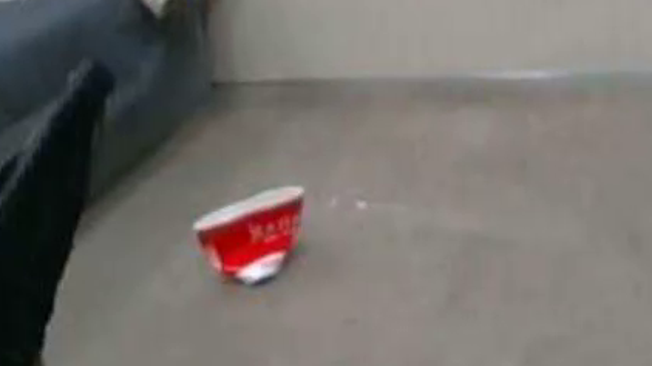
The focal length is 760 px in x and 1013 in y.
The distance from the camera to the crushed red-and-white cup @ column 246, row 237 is 106.8 centimetres.
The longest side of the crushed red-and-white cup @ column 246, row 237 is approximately 13.6 centimetres.
